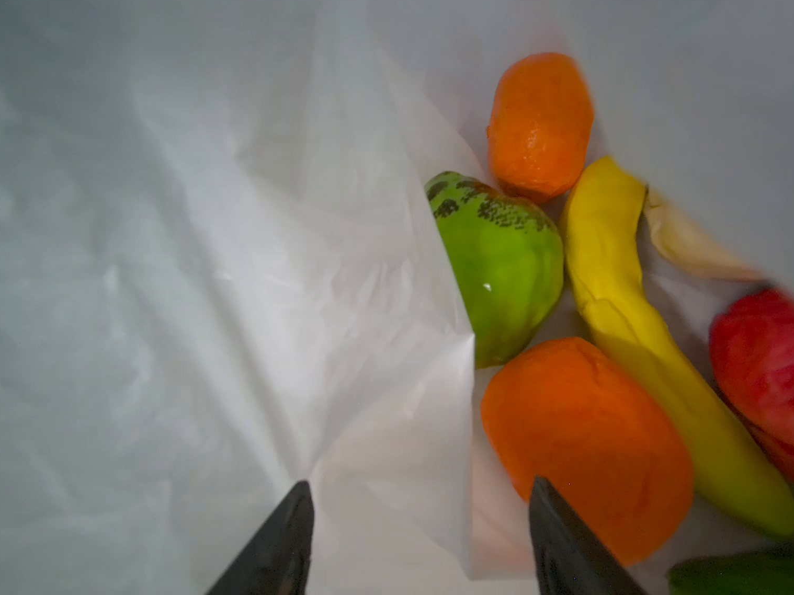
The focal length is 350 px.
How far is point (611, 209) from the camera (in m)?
0.149
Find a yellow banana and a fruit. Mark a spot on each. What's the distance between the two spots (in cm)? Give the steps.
Yellow banana: pixel (739, 482), depth ≈ 12.5 cm
Fruit: pixel (541, 114), depth ≈ 15.0 cm
Difference across the image ≈ 14.7 cm
Depth difference = 15.0 - 12.5 = 2.5 cm
Distance = √(difference across the image² + depth difference²) = √(14.7² + 2.5²) = 14.9 cm
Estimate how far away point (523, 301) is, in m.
0.132
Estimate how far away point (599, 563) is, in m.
0.066
